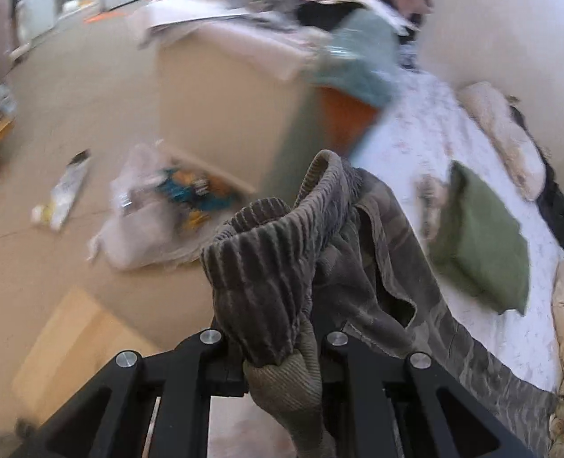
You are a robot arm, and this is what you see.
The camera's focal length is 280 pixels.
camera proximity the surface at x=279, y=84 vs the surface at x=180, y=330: surface at x=279, y=84
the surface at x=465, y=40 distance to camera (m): 0.864
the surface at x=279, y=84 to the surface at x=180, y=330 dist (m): 0.606
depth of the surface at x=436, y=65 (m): 1.035
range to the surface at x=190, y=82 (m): 0.515
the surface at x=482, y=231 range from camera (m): 0.370
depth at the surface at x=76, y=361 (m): 0.409
